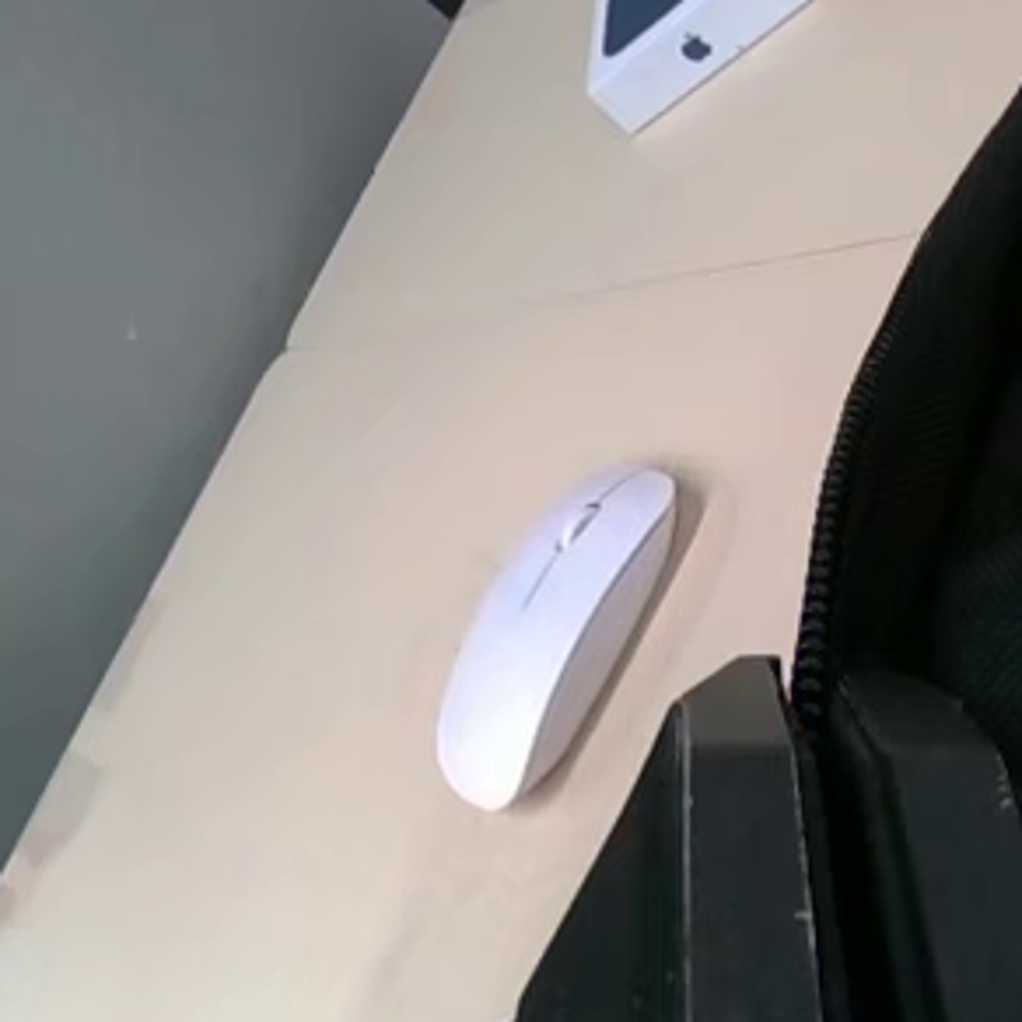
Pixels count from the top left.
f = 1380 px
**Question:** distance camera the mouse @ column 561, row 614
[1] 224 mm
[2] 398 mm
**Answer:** [2] 398 mm

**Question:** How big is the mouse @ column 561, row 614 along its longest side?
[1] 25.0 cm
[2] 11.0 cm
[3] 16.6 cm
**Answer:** [2] 11.0 cm

